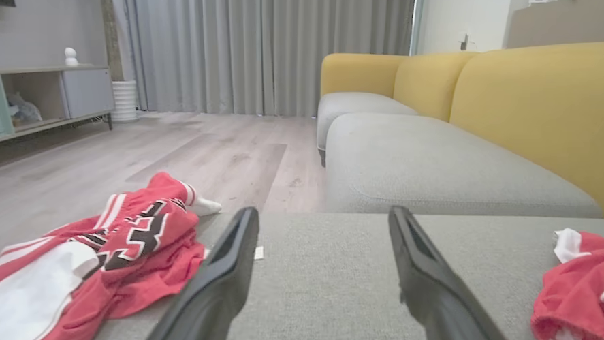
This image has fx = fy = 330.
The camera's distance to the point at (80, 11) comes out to 2.93 m.
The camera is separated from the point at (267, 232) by 0.42 m.
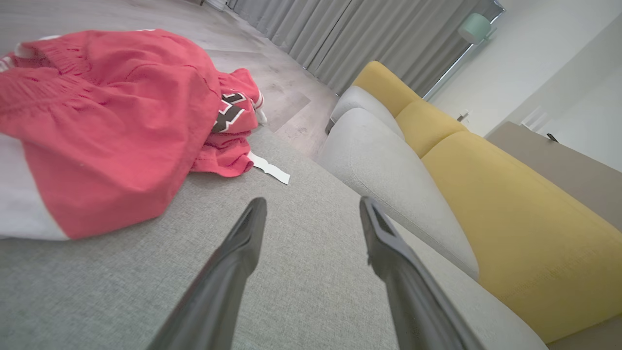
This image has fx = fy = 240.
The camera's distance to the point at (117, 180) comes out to 0.14 m.
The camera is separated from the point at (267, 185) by 0.29 m.
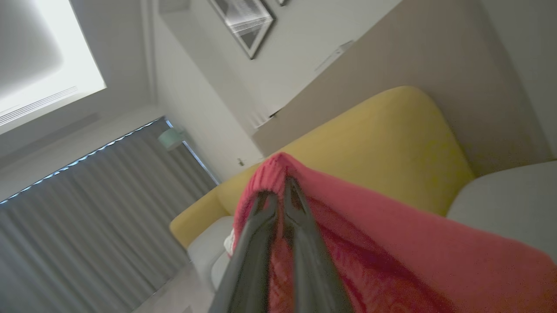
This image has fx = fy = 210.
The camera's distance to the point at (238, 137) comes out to 2.04 m.
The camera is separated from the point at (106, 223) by 2.80 m.
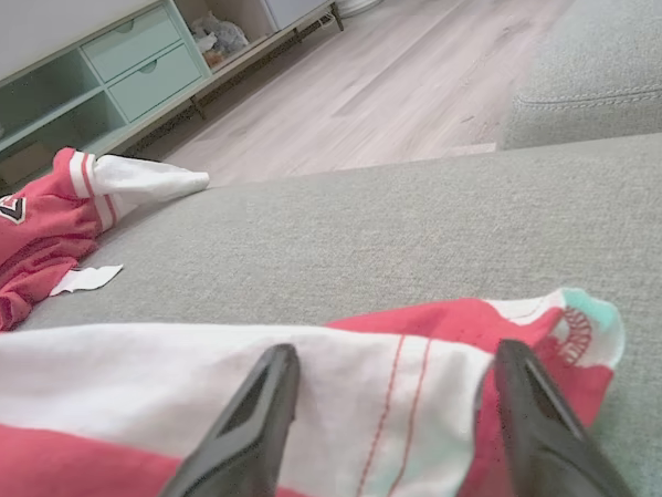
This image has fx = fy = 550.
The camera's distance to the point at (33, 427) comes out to 0.13 m.
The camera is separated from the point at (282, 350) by 0.11 m.
